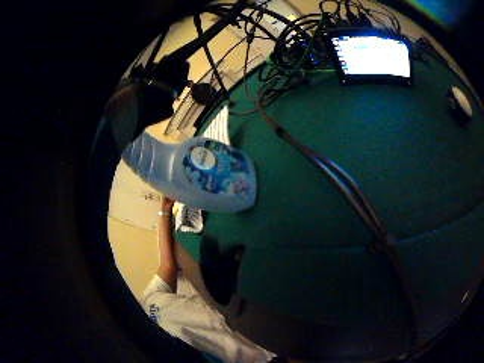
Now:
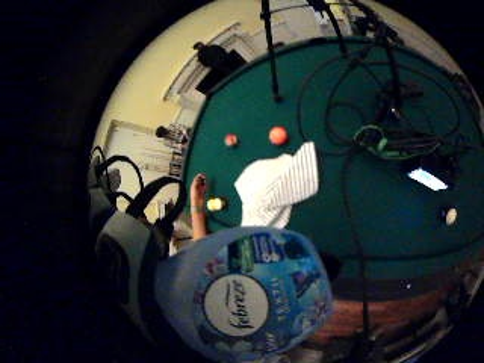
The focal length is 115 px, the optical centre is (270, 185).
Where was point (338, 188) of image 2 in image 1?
[257, 137]
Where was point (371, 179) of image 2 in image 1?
[294, 107]
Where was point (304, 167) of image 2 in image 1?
[216, 130]
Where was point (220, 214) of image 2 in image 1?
hidden
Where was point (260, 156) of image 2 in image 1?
hidden
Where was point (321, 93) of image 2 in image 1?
[259, 84]
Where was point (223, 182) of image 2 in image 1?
hidden
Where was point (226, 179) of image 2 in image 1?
hidden
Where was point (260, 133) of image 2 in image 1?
hidden
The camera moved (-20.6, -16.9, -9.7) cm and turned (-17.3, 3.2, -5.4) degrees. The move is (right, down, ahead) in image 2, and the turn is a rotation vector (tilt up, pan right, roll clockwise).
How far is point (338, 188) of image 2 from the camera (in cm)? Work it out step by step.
In image 1: (257, 137)
Lens distortion: too large to triangulate
Estimated depth ≈ 27.8 cm
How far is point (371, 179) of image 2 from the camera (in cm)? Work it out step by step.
In image 1: (294, 107)
Lens distortion: too large to triangulate
Estimated depth ≈ 22.9 cm
